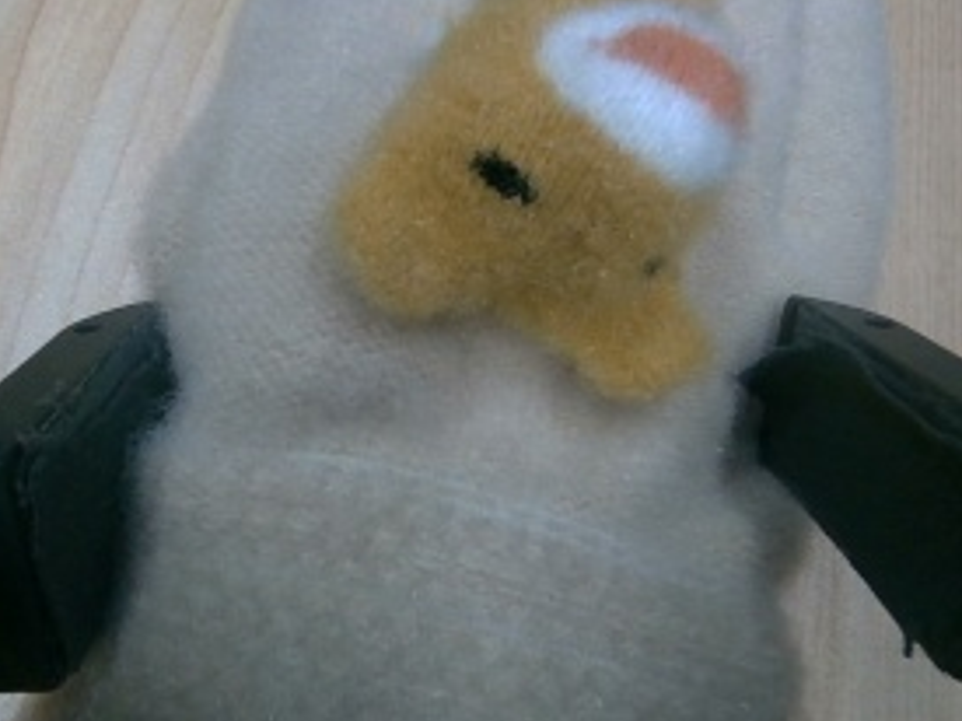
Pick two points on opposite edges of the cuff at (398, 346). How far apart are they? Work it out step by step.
True size ≈ 6.8 cm
Endpoints: (167, 307), (736, 405)
Size in pixels = √((736 − 167)² + (405 − 307)²) = 577 px
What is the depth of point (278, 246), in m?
0.085
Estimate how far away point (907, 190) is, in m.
0.129
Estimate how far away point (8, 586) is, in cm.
6.3
